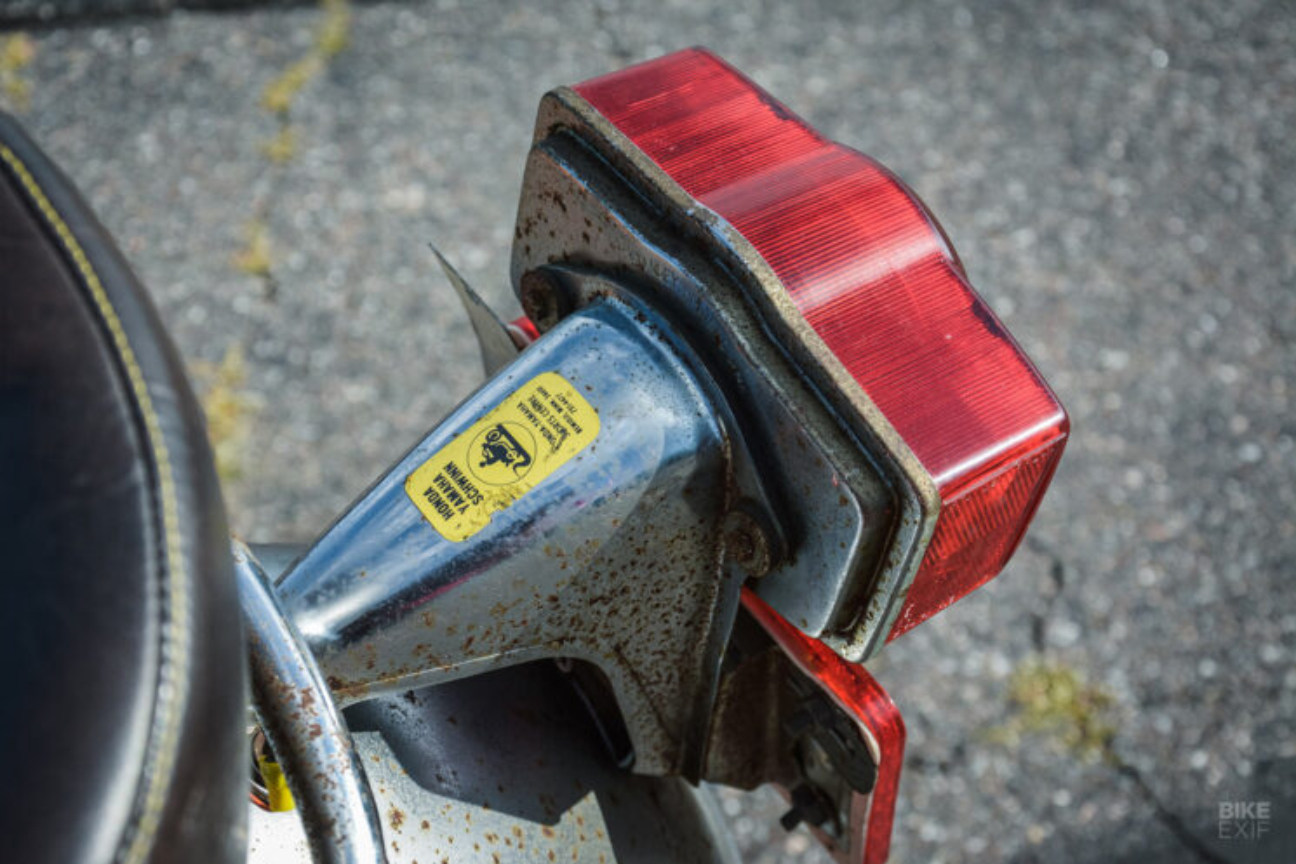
<question>What's the camera depth reading for the yellow warning sticker located at (501, 456) (cm)?</question>
<answer>~42.4 cm</answer>
<question>how long the taillight housing located at (839, 325) in real life
Report lengths in cm.</question>
<answer>~13.7 cm</answer>
<question>I'm curious how long the yellow warning sticker located at (501, 456) is. Report lengths in cm.</question>
<answer>~4.5 cm</answer>
<question>From where this photo was taken, how far away is the taillight housing located at (839, 325) (cm)?</question>
<answer>~41.7 cm</answer>
